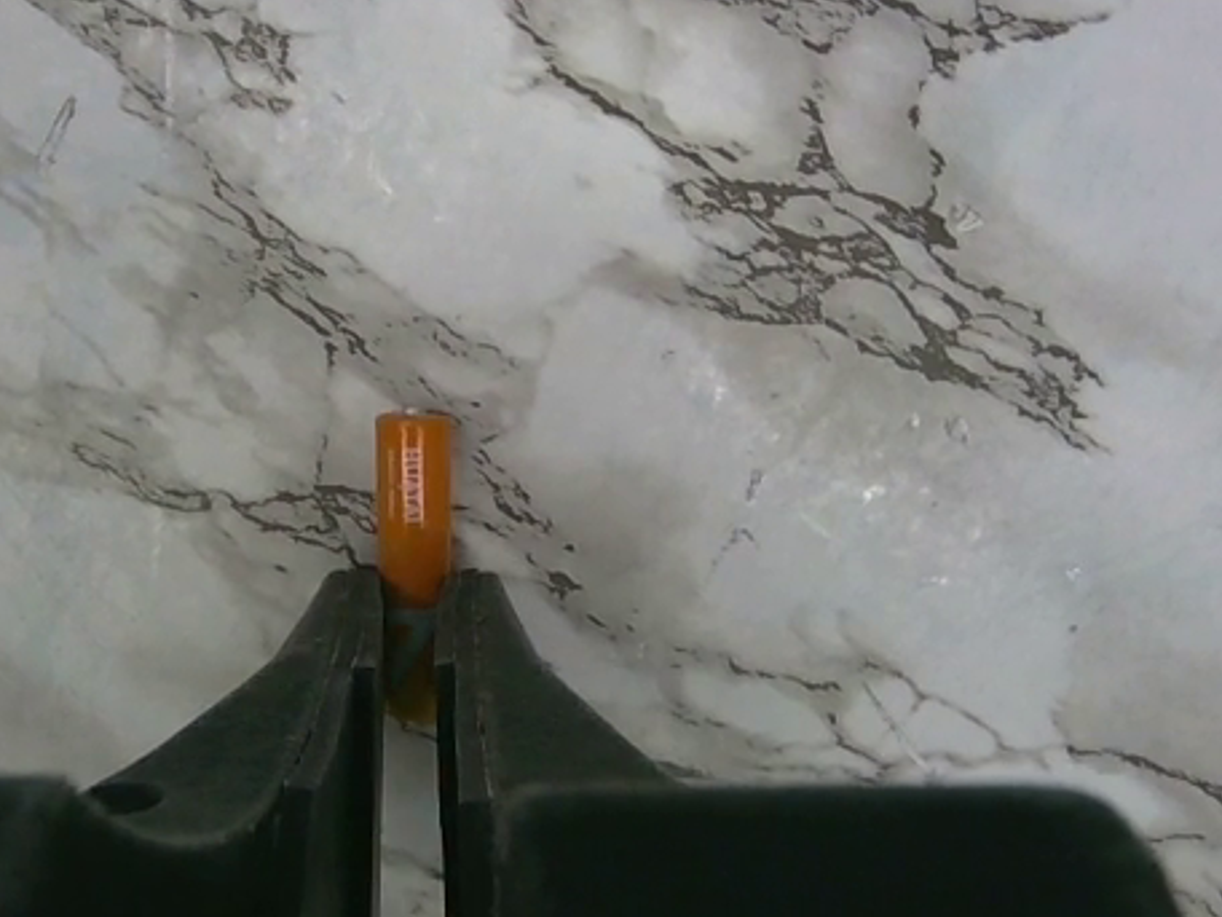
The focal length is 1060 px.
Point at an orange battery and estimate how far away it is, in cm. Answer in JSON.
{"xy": [416, 441], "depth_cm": 13.9}
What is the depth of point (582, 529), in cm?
15.2
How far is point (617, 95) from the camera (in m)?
0.142
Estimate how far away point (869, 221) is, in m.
0.144
